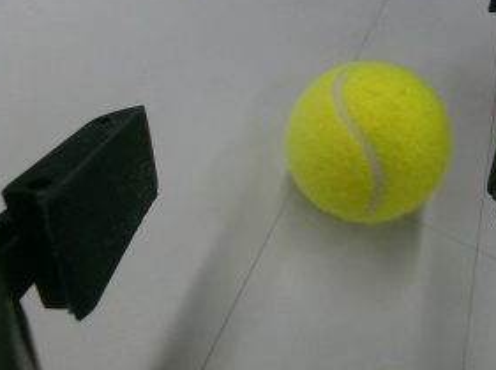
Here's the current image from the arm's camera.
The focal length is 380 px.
To pick up the tennis ball, how wide is it across?
A. 101 mm
B. 62 mm
-> B. 62 mm
From the camera, how far is the tennis ball?
A. 14 mm
B. 61 mm
C. 131 mm
D. 29 mm
-> C. 131 mm
